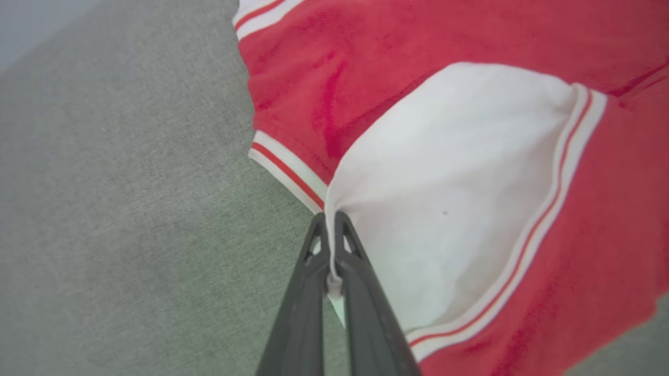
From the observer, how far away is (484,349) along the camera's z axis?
0.129 metres

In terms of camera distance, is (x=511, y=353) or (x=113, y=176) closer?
(x=511, y=353)

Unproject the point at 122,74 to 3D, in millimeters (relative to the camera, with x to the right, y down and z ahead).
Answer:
(-164, -81, 194)

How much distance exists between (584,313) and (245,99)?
0.762 feet

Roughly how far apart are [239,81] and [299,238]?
11.5 centimetres

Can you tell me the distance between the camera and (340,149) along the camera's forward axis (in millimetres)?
152

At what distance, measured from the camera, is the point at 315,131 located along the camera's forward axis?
0.153 meters

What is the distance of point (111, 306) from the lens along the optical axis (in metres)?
0.161

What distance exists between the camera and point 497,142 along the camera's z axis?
0.141m

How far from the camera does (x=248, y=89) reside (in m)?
0.161

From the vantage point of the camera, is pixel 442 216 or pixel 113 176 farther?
pixel 113 176

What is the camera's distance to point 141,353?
153mm

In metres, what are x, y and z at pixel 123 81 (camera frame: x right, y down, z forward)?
(-0.161, -0.075, 0.193)

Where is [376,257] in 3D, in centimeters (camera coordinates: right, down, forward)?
(2.4, 4.2, 13.8)

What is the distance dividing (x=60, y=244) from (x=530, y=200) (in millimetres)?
308

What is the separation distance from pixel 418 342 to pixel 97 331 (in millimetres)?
201

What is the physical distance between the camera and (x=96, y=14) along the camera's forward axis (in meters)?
0.215

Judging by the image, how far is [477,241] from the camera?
137 mm

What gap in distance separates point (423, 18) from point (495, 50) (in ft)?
0.158

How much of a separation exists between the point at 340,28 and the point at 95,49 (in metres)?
0.208
